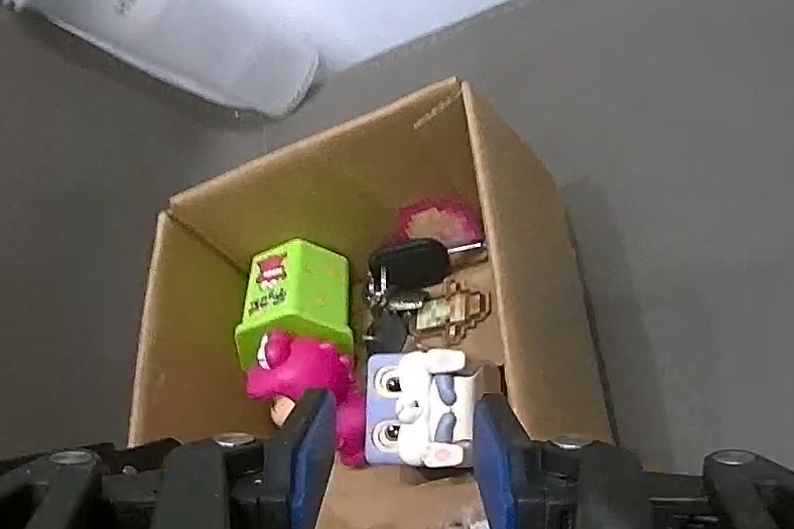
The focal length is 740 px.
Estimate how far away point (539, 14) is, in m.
0.417
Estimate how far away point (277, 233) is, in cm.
33.1
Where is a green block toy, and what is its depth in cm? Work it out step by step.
Position in the image: (294, 282)
Opposite edges: (244, 305), (348, 297)
Size in pixels = √((348 − 244)² + (305 − 297)²) = 104 px
True size ≈ 4.5 cm
Depth = focal length × true size / size in pixels = 740 × 4.5 / 104 = 32.0 cm
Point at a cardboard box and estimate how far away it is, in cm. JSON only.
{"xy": [340, 186], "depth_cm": 31.2}
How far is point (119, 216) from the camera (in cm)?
38.4
